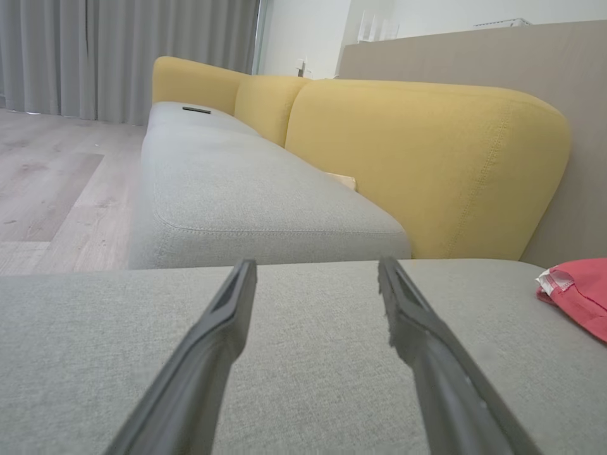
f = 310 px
**Is the point at x=104, y=428 nearer to the point the photo was taken from than the point at x=138, y=142? (Y/N)**
Y

**What distance separates the point at x=91, y=409 from the point at x=104, y=428?**
about 1.4 cm

**What's the camera's distance to the point at x=91, y=409?**
about 15.2 cm

**Going by depth from the camera, is the point at x=27, y=305 the nearer one relative to the point at x=110, y=69? (Y/N)**
Y

**Depth check: is the point at x=465, y=92 in front of the point at x=167, y=140 from the camera's point of view? (Y/N)**
Y

